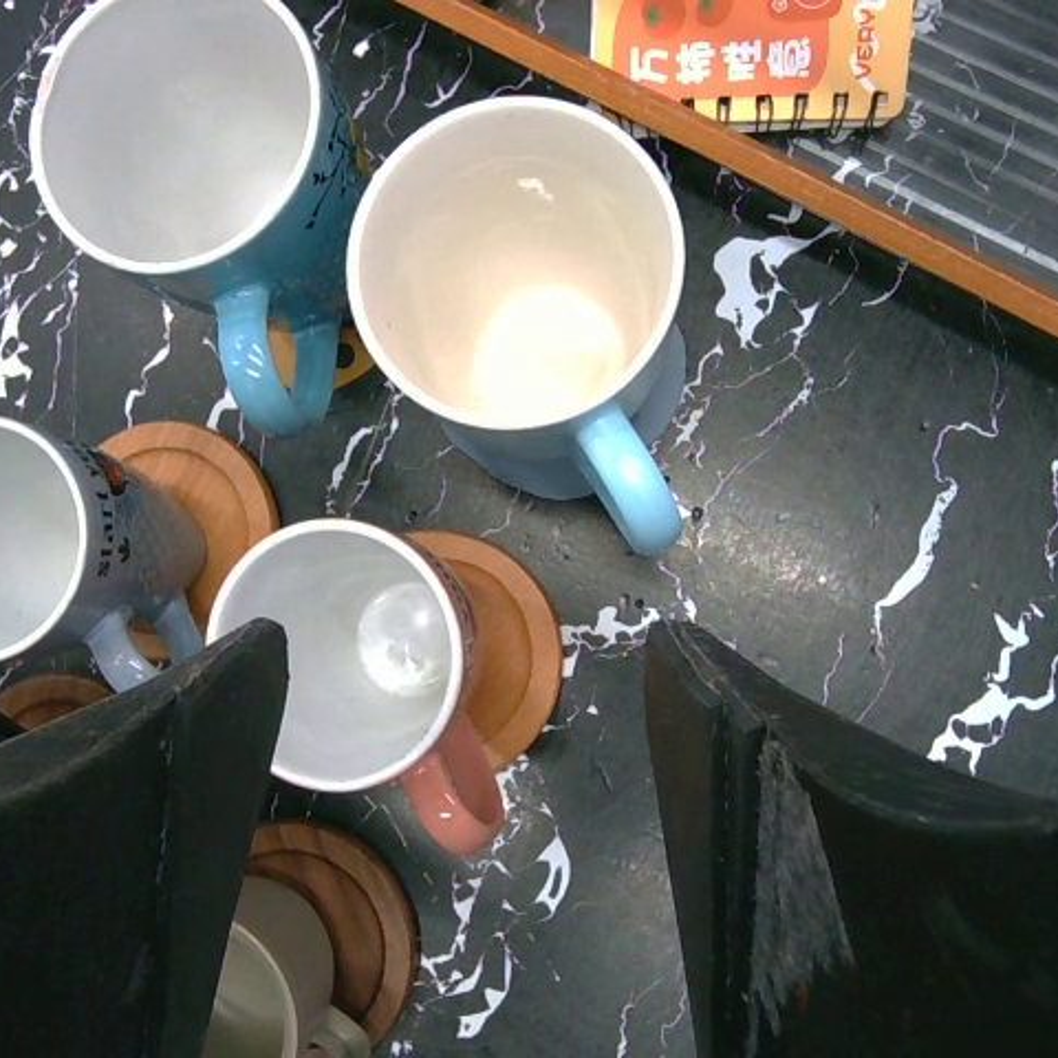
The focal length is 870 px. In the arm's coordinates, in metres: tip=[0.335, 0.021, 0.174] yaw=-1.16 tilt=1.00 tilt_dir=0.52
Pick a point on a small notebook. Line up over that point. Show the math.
Small notebook: at (757, 65)
Going straight down, the gripper lands at: (550, 634)
Gap right in the picture ~ 0.074 m
Gap up in the picture ~ 0.192 m
Picture right, in the arm's axes = (cos(yaw), sin(yaw)) = (cos(-1.16), sin(-1.16)) = (0.399, -0.917)
Picture up, in the arm's axes = (-sin(yaw), cos(yaw)) = (0.917, 0.399)
Move = gap right * picture right + gap up * picture up = 0.074 * (0.399, -0.917) + 0.192 * (0.917, 0.399) = (0.206, 0.009) m
Target = tip + move = (0.335, 0.021) + (0.206, 0.009) = (0.541, 0.030) m
Length of the move = sqrt(0.206**2 + 0.009**2) = 0.206 m
Lined up to begin with (within 0.02 m)? 0.206 >= 0.02, so no
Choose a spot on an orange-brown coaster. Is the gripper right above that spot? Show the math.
Orange-brown coaster: at (364, 909)
Going straight down, the gripper lands at: (550, 634)
Gap right in the picture ~ -0.067 m
Gap up in the picture ~ -0.096 m
Picture right, in the arm's axes = (cos(yaw), sin(yaw)) = (cos(-1.16), sin(-1.16)) = (0.399, -0.917)
Picture up, in the arm's axes = (-sin(yaw), cos(yaw)) = (0.917, 0.399)
Move = gap right * picture right + gap up * picture up = -0.067 * (0.399, -0.917) + (-0.096) * (0.917, 0.399) = (-0.115, 0.023) m
Target = tip + move = (0.335, 0.021) + (-0.115, 0.023) = (0.220, 0.044) m
Length of the move = sqrt((-0.115)**2 + 0.023**2) = 0.117 m
Lined up (within 0.02 m)? 0.117 >= 0.02, so no
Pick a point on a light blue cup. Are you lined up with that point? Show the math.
Light blue cup: at (197, 159)
Going straight down, the gripper lands at: (550, 634)
Gap right in the picture ~ -0.106 m
Gap up in the picture ~ 0.150 m
Picture right, in the arm's axes = (cos(yaw), sin(yaw)) = (cos(-1.16), sin(-1.16)) = (0.399, -0.917)
Picture up, in the arm's axes = (-sin(yaw), cos(yaw)) = (0.917, 0.399)
Move = gap right * picture right + gap up * picture up = -0.106 * (0.399, -0.917) + 0.150 * (0.917, 0.399) = (0.095, 0.157) m
Target = tip + move = (0.335, 0.021) + (0.095, 0.157) = (0.430, 0.178) m
Length of the move = sqrt(0.095**2 + 0.157**2) = 0.184 m
Lined up (within 0.02 m)? 0.184 >= 0.02, so no
